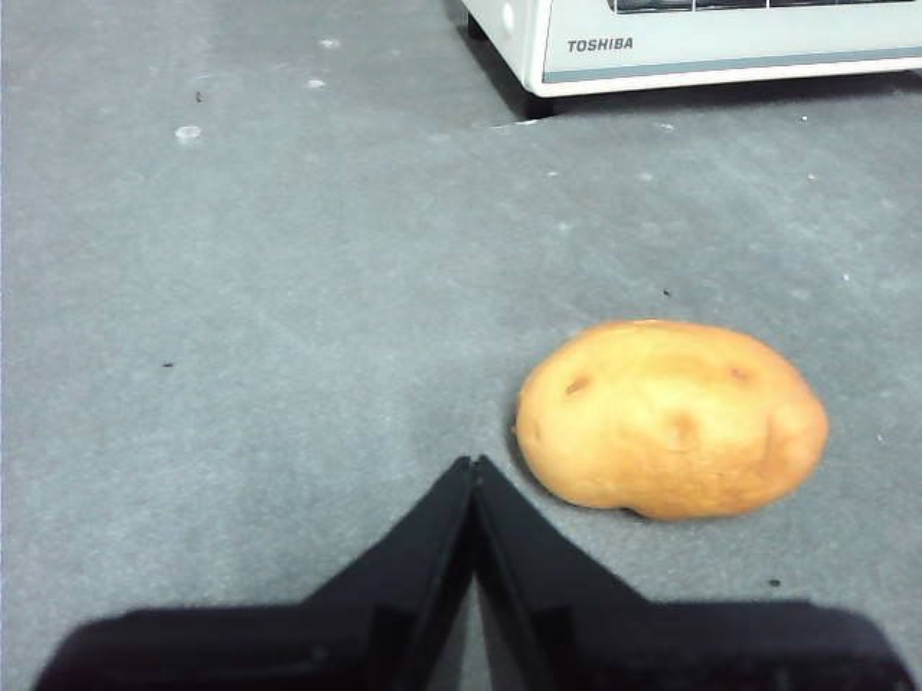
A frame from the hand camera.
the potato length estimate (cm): 9.4
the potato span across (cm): 6.3
